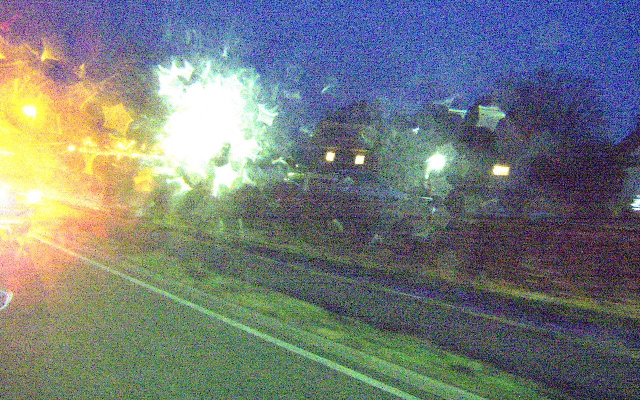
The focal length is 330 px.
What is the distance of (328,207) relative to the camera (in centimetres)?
1266

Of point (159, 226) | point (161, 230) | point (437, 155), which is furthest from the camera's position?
point (437, 155)

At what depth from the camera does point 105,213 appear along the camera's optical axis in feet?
48.9

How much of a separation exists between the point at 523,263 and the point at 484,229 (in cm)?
155

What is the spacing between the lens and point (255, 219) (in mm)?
13377

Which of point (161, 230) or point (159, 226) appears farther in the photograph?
point (159, 226)

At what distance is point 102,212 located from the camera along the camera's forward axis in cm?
1523

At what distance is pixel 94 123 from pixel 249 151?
38.1m

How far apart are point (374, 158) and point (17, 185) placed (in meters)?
35.5

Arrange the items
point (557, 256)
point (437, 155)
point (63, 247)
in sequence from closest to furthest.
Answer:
1. point (63, 247)
2. point (557, 256)
3. point (437, 155)

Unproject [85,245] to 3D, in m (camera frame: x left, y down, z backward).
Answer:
(5.15, 0.77, -7.18)

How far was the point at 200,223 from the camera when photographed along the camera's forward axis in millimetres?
14016

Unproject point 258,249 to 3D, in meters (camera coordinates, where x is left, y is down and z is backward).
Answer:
(2.43, 1.50, -12.59)

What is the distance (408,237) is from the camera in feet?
38.6

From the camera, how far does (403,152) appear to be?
67753 millimetres

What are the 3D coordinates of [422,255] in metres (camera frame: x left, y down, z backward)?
(-3.54, 1.58, -11.57)

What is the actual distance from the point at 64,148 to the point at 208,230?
9.52m

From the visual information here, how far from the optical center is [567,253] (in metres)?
10.5

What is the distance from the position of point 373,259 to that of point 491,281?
390 cm

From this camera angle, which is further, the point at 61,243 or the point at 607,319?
the point at 607,319

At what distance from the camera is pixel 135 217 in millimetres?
14796

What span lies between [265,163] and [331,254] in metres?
6.16

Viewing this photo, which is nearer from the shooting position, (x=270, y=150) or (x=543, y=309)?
(x=543, y=309)
